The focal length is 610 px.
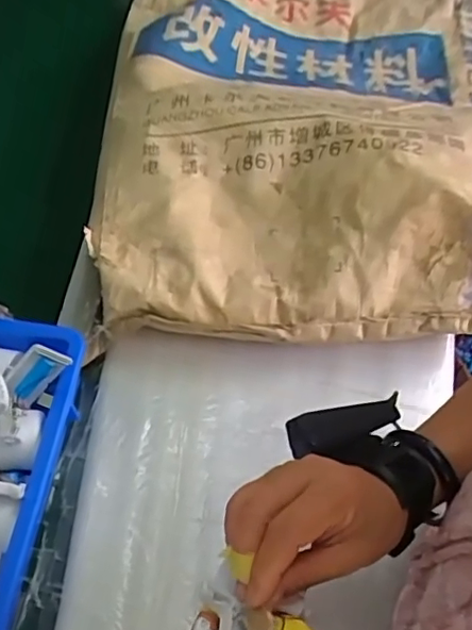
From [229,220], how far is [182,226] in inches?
2.02

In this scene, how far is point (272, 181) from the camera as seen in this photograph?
2.290 ft

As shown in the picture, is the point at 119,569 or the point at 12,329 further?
the point at 12,329

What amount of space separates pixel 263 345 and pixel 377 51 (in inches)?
20.18

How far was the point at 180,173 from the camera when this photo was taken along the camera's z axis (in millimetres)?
702

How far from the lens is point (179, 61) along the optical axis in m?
0.85

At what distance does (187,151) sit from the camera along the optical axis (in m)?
0.72

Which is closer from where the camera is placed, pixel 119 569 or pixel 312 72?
pixel 119 569

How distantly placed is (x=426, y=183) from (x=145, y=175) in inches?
11.52

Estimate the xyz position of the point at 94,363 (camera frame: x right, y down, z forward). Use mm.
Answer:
(-156, 56, 659)

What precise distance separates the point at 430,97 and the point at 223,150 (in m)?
0.33

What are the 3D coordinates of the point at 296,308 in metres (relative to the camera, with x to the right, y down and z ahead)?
(0.060, -0.002, 0.642)

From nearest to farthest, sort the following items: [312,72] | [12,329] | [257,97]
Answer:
[12,329], [257,97], [312,72]

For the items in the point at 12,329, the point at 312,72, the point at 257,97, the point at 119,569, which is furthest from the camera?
the point at 312,72

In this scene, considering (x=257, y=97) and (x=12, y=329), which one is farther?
(x=257, y=97)

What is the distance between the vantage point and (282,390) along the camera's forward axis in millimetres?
657

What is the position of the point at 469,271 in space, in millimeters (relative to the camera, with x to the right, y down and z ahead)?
(231, -36, 638)

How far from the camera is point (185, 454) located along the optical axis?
60.7 centimetres

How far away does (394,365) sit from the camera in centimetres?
66.9

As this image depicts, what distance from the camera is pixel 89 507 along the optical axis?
1.877ft

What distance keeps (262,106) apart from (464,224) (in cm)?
25.4

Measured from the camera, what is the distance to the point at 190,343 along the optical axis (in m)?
0.67

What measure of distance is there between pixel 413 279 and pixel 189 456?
0.946 feet
